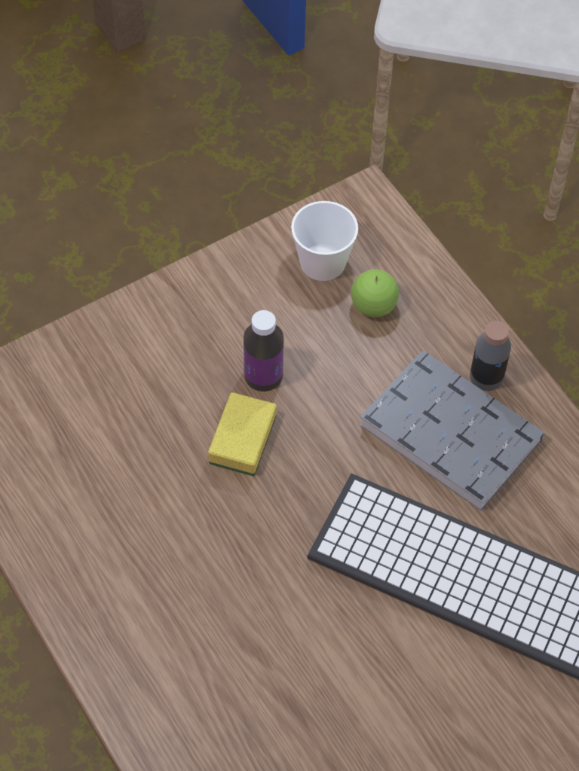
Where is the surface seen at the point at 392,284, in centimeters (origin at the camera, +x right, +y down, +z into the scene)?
(13.9, -13.5, 221.7)

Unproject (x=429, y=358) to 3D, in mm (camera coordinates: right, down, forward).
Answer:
(186, -36, 2192)

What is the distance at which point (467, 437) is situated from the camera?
2129mm

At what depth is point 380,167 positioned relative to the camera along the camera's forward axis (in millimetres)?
3471

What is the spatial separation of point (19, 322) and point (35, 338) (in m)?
1.14

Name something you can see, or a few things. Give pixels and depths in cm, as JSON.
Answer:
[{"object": "keyboard", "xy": [454, 572], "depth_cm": 203.5}, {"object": "bottle", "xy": [263, 352], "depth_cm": 210.9}]

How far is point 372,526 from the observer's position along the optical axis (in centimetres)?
206.7

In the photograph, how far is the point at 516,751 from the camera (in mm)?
1934

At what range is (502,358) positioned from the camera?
2129mm

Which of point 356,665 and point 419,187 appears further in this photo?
point 419,187

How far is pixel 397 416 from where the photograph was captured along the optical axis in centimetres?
214.5

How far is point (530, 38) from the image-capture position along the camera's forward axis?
3.15 meters

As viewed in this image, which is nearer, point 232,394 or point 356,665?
point 356,665

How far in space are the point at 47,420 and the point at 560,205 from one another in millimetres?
1688

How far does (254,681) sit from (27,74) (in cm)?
208.9

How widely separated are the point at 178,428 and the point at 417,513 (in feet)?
1.10

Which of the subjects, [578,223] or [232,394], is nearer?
[232,394]

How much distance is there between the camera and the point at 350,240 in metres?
2.26
